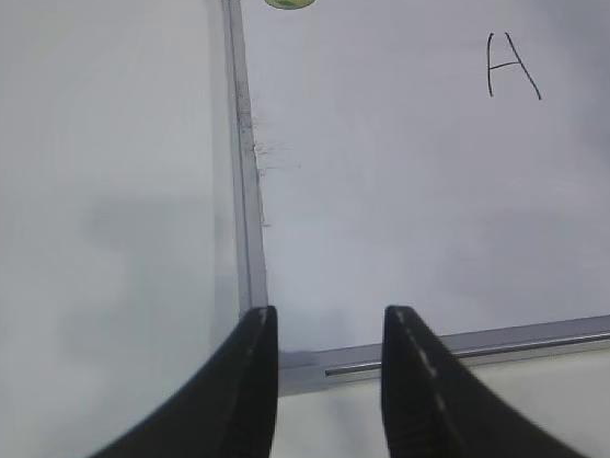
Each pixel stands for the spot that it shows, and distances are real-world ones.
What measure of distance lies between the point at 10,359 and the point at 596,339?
355mm

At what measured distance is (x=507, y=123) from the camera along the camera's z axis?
0.444m

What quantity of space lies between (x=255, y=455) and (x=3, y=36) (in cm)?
56.4

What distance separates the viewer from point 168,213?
1.304ft

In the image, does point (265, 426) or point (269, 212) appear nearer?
point (265, 426)

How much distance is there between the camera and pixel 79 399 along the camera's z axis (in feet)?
1.051

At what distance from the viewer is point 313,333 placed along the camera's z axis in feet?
1.110

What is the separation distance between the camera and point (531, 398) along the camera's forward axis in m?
0.317

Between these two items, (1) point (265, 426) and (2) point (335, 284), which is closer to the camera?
(1) point (265, 426)

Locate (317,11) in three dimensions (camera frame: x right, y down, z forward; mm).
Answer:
(12, -223, 544)

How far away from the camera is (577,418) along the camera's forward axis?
1.016 feet

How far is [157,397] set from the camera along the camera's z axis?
0.320 metres

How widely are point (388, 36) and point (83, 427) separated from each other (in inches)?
16.37

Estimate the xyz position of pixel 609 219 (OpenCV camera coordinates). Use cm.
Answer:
(21.9, -0.7, 38.5)

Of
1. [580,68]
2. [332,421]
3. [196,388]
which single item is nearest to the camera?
[196,388]

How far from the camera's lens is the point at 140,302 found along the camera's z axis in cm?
35.5

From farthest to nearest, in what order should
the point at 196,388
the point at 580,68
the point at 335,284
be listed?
1. the point at 580,68
2. the point at 335,284
3. the point at 196,388

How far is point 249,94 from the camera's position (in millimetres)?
470

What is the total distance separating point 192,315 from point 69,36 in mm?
338

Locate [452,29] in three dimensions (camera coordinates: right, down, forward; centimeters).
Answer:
(14.6, -19.8, 52.4)

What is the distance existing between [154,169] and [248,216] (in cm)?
9.0

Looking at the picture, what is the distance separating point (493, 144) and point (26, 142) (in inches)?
14.83

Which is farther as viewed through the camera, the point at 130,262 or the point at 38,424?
the point at 130,262
